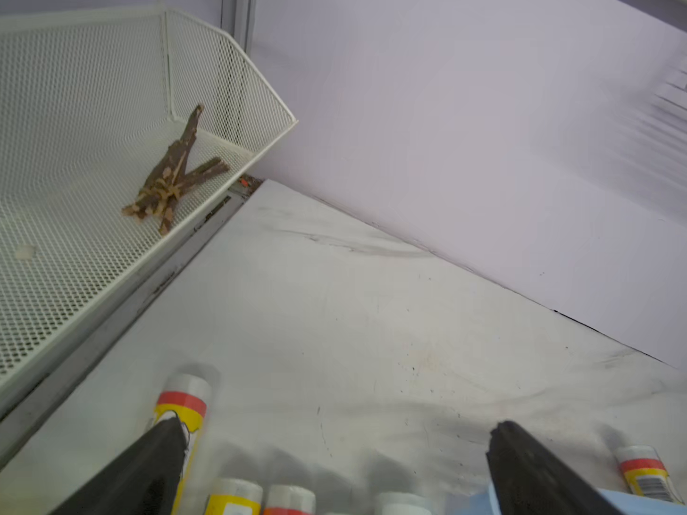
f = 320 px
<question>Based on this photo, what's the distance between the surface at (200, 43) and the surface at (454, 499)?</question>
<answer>Roughly 44.6 cm</answer>
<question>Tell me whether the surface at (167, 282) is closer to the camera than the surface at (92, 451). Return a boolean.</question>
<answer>False</answer>
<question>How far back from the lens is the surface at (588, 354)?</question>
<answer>Roughly 49.5 cm</answer>
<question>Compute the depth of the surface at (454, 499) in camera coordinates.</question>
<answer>Roughly 29.9 cm</answer>
